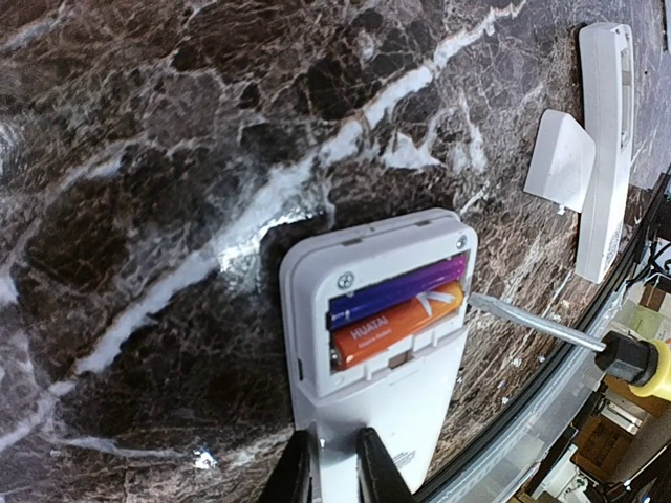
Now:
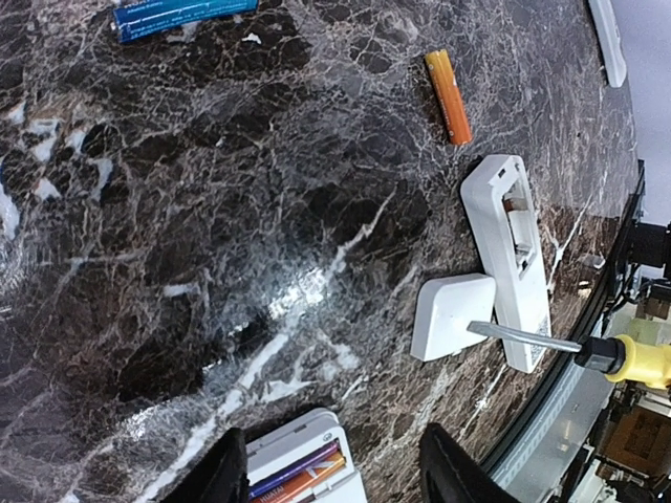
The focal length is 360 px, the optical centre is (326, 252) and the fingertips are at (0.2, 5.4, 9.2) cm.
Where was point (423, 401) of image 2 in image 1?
[515, 270]
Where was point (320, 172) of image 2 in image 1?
out of view
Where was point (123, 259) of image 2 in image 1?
out of view
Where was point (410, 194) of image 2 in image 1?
[544, 7]
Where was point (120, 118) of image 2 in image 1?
out of view
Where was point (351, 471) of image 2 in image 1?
[459, 325]
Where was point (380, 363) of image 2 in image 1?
[500, 182]
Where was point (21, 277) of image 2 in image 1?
out of view
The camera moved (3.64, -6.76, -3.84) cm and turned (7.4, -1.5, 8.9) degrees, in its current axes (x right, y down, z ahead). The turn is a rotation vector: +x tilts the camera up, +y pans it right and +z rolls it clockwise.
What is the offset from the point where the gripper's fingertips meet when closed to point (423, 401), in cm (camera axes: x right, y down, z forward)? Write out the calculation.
In image 1: (515, 270)
Lens distortion: too large to triangulate
Depth by eye ~ 17.8 cm
Right of the camera ~ 5.2 cm
Down from the camera ~ 8.0 cm
From the fingertips = (right, down, depth) - fingertips = (5.2, 8.0, 17.8) - (0.2, 5.4, 9.2) = (5.0, 2.6, 8.6) cm
If I closed now, would that point be between the fingertips? no
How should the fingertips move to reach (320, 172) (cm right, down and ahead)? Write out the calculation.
In image 1: out of view, so can't triangulate
Depth by eye ~ 12.0 cm
Right of the camera = (x - centre x) * depth / focal length = (320 - 326) * 12.0 / 360 = -0.2 cm
Down from the camera = (y - centre y) * depth / focal length = (172 - 252) * 12.0 / 360 = -2.7 cm
From the fingertips = (right, down, depth) - fingertips = (-0.2, -2.7, 12.0) - (0.2, 5.4, 9.2) = (-0.4, -8.1, 2.8) cm
If I closed now, would that point be between the fingertips? no
